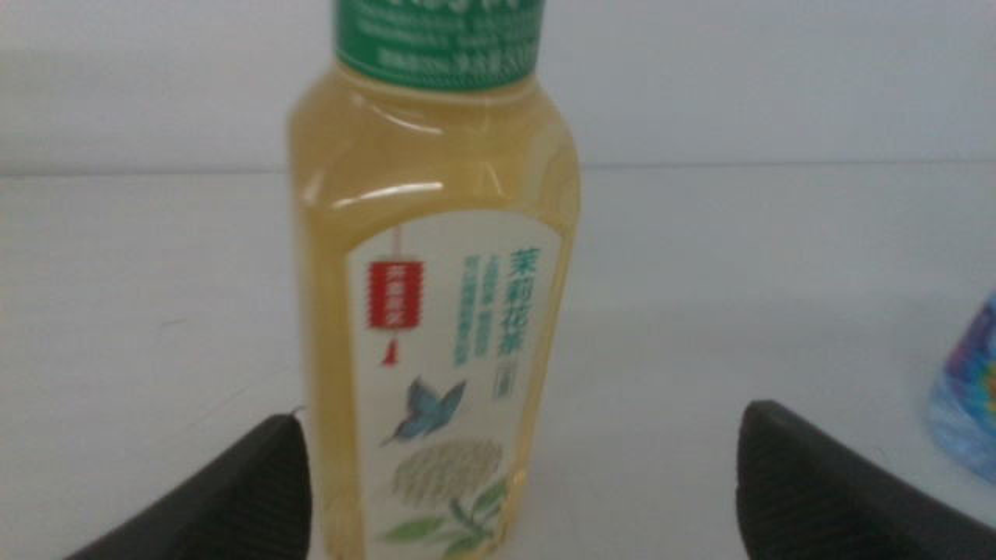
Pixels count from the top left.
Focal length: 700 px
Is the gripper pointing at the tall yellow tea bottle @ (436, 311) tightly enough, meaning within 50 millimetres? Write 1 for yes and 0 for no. 1
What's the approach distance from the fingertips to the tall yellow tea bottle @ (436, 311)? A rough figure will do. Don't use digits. Thirty-one millimetres
